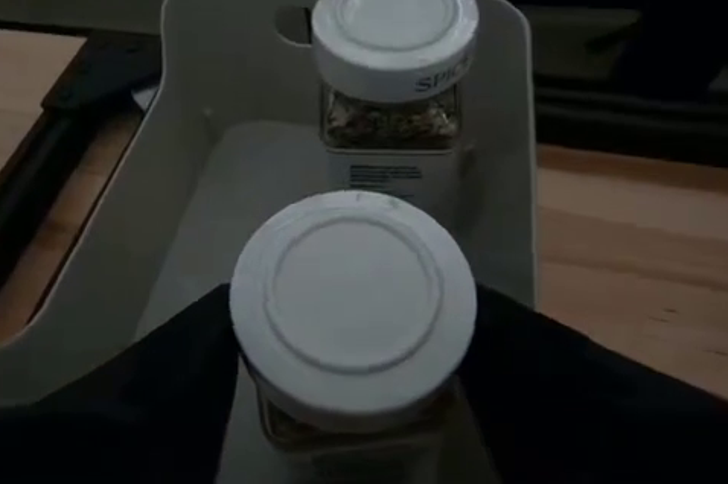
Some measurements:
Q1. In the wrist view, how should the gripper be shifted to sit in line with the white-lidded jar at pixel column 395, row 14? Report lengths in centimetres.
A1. To face the white-lidded jar at pixel column 395, row 14 head-on, the hand should translate 1.7 cm to the right and 6.1 cm up.

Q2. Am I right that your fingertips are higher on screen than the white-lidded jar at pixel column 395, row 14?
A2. No.

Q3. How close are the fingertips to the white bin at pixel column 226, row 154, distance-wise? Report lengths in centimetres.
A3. From the fingertips, the distance to the white bin at pixel column 226, row 154 comes to 16.6 cm.

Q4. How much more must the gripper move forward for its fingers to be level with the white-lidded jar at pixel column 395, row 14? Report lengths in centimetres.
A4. The gripper's remaining advance to be level with the white-lidded jar at pixel column 395, row 14 is 5.5 cm.

